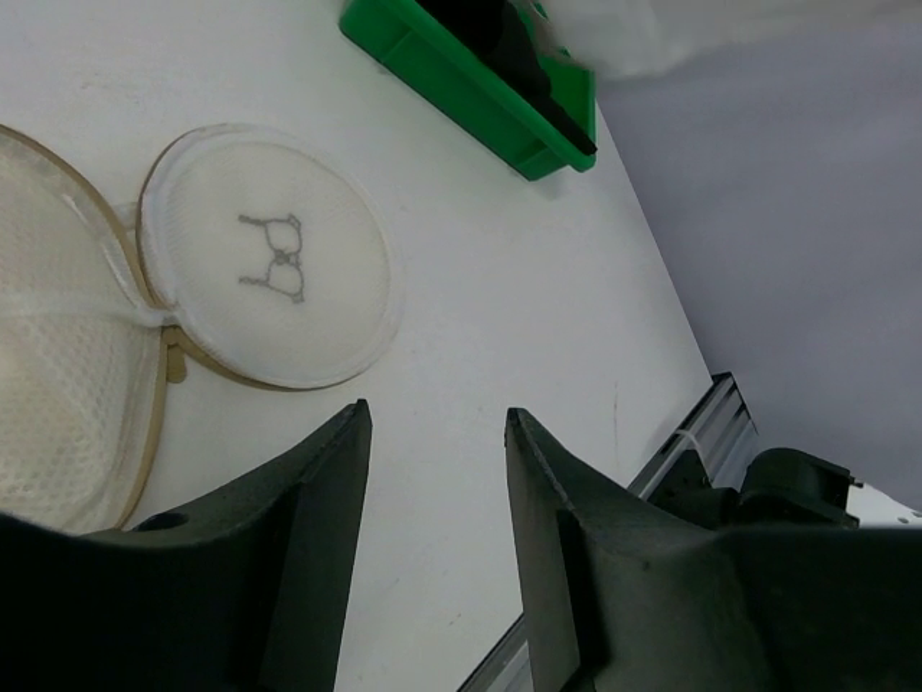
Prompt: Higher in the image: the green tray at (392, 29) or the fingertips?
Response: the green tray at (392, 29)

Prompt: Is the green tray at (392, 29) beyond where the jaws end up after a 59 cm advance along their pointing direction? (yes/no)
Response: no

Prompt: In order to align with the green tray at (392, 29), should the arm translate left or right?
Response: left

